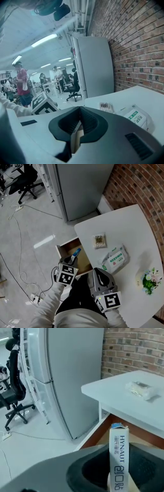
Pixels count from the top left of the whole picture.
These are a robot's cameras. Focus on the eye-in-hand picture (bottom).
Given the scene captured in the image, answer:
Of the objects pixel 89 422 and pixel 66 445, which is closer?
pixel 66 445

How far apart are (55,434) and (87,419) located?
18.17 inches

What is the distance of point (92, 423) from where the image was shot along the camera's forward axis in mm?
1061

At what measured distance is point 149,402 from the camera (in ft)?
0.434

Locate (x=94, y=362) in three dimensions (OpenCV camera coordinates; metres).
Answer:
(0.087, -0.430, 0.645)

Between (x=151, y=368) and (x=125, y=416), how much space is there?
559 mm

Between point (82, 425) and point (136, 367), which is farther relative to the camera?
point (82, 425)

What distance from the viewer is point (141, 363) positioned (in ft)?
1.477

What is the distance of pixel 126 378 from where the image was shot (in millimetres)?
280

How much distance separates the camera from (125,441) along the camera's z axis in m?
0.079

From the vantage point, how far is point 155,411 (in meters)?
0.109

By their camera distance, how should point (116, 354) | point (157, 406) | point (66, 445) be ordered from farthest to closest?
point (66, 445) > point (116, 354) > point (157, 406)

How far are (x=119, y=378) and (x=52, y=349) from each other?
0.423m

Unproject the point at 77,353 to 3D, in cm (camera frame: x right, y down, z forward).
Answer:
(-6.0, -39.5, 51.5)

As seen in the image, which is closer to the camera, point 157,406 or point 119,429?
point 119,429

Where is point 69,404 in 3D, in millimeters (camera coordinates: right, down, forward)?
(-105, -48, 681)

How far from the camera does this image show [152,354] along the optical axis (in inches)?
13.44

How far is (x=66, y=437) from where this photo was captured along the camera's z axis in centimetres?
83.8

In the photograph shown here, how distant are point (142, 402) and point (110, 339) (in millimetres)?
778

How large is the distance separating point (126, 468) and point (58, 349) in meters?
0.598

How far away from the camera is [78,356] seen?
52.8 centimetres

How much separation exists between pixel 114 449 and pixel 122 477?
0.043m

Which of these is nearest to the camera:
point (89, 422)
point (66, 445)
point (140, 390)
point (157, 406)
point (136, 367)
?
point (157, 406)
